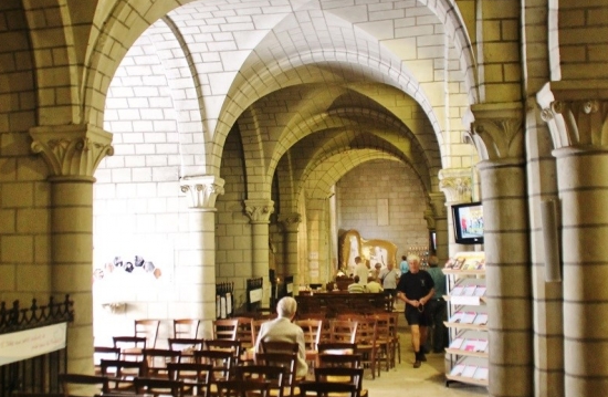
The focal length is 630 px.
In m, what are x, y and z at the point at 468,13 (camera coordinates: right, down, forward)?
(1.38, -1.55, 5.37)

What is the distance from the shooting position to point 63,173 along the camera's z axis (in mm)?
6192

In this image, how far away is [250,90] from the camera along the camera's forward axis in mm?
10604

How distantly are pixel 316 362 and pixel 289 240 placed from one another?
11995 mm

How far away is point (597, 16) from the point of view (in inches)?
182

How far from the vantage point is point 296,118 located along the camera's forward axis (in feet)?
46.8

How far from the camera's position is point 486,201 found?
5144mm

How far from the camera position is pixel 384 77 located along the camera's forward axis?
11239 mm

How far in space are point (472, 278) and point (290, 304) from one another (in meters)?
2.87

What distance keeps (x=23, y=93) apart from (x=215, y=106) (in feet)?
13.1

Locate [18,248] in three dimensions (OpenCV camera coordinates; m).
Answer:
(-2.82, 0.49, 6.25)

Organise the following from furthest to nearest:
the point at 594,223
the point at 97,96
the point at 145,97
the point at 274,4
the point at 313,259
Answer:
the point at 313,259 > the point at 145,97 > the point at 274,4 > the point at 97,96 > the point at 594,223

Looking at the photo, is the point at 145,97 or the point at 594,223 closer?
the point at 594,223

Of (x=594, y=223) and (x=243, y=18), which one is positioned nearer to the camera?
(x=594, y=223)

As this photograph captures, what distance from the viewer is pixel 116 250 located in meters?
10.7

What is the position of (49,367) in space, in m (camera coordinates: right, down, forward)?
(-2.36, 1.57, 5.84)

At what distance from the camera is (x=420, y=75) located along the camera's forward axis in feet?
31.3

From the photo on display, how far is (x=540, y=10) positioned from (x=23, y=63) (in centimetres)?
483

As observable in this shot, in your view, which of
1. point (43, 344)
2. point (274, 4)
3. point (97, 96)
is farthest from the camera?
point (274, 4)

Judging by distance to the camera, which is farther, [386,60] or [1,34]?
[386,60]

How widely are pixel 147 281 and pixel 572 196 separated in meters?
7.65

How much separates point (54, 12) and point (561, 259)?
509cm

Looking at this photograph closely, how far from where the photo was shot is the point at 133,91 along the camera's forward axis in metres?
10.1
